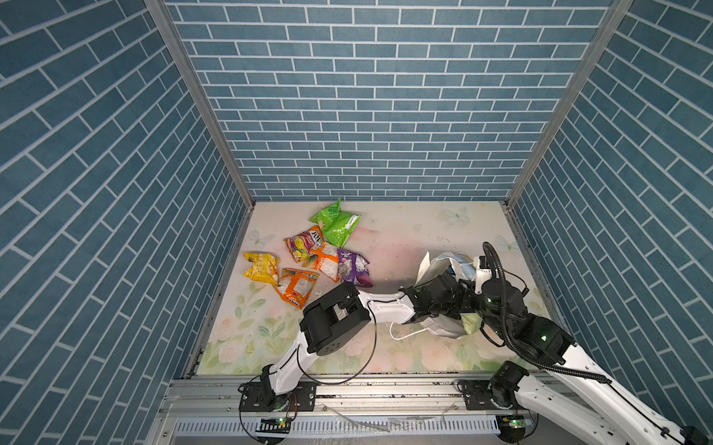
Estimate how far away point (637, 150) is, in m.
0.681
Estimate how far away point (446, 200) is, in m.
1.289
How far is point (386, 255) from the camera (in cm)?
106.2
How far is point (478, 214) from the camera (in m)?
1.227
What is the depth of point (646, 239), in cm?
65.4
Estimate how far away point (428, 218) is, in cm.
119.2
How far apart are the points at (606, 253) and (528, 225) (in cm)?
40.1
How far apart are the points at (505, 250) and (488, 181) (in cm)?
31.5
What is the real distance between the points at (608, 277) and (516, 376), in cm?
39.7
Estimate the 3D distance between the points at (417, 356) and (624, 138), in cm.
82.5
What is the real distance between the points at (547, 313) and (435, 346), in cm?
41.0
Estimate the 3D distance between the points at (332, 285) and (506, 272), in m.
0.580
